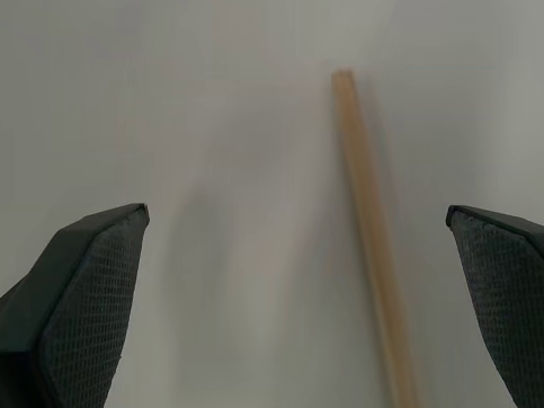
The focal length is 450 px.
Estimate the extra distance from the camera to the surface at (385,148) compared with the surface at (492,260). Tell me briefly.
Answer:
69 mm behind.
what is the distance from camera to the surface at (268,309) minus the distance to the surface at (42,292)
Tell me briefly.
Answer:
76 mm.
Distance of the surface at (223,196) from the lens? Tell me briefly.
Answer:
About 142 mm from the camera.
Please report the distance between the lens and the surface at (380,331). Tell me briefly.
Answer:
About 144 mm.
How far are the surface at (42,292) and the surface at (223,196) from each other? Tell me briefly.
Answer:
Approximately 82 mm.
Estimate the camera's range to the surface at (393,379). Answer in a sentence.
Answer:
It's 140 mm away.
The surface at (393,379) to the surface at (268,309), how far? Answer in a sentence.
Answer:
I get 44 mm.
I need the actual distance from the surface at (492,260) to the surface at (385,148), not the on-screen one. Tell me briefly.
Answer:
approx 75 mm
